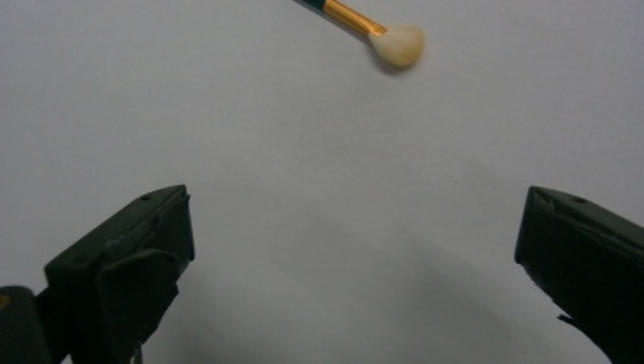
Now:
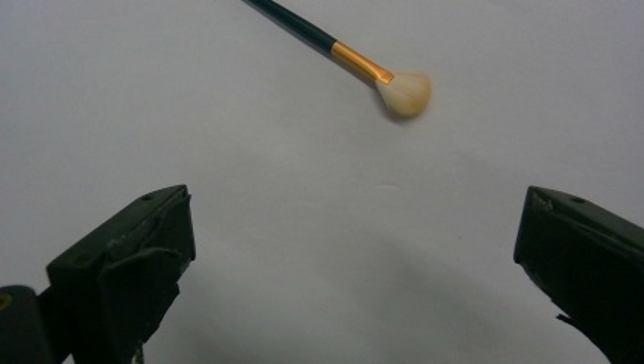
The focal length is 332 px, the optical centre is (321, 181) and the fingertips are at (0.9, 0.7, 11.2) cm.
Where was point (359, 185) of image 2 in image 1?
[354, 134]
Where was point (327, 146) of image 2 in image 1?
[321, 98]
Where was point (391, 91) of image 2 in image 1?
[384, 43]
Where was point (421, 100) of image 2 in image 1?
[414, 52]
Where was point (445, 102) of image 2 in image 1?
[438, 55]
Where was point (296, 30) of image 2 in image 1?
out of view
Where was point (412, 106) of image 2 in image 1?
[405, 57]
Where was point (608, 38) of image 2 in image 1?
out of view
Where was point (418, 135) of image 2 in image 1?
[412, 86]
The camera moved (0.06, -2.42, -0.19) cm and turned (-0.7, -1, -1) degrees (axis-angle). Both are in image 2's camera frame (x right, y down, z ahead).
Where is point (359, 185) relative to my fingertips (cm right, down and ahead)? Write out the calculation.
In image 1: (354, 134)
Lens distortion: small
Corrected for the turn = (354, 134) rotated by (0.7, 1, 1) degrees = (361, 130)
Parallax in y = 130 - 185 = -55 px
Pixels from centre = 130 - 181 = -51 px
Depth = (focal length * move down - pixels from centre * move ahead) / parallax = (332 * (-2.42) - (-51) * (-0.19)) / (-55) = (-803.44 - 9.69) / (-55) = -813.13 / (-55) = 14.8 cm
Right of the camera = (x - centre x) * depth / focal length = (359 - 321) * 14.8 / 332 = 1.7 cm
Down from the camera = (y - centre y) * depth / focal length = (185 - 181) * 14.8 / 332 = 0.2 cm
From the fingertips = (right, down, depth) - fingertips = (1.7, 0.2, 14.8) - (0.9, 0.7, 11.2) = (0.8, -0.5, 3.6) cm
Would the fingertips close on that exact spot? no
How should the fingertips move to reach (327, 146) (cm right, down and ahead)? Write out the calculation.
In image 1: (321, 98)
Lens distortion: small
Corrected for the turn = (321, 98) rotated by (0.7, 1, 1) degrees = (328, 94)
Parallax in y = 94 - 146 = -52 px
Pixels from centre = 94 - 181 = -87 px
Depth = (focal length * move down - pixels from centre * move ahead) / parallax = (332 * (-2.42) - (-87) * (-0.19)) / (-52) = (-803.44 - 16.53) / (-52) = -819.97 / (-52) = 15.8 cm
Right of the camera = (x - centre x) * depth / focal length = (327 - 321) * 15.8 / 332 = 0.3 cm
Down from the camera = (y - centre y) * depth / focal length = (146 - 181) * 15.8 / 332 = -1.7 cm
From the fingertips = (right, down, depth) - fingertips = (0.3, -1.7, 15.8) - (0.9, 0.7, 11.2) = (-0.6, -2.4, 4.6) cm
Would the fingertips close on that exact spot? no
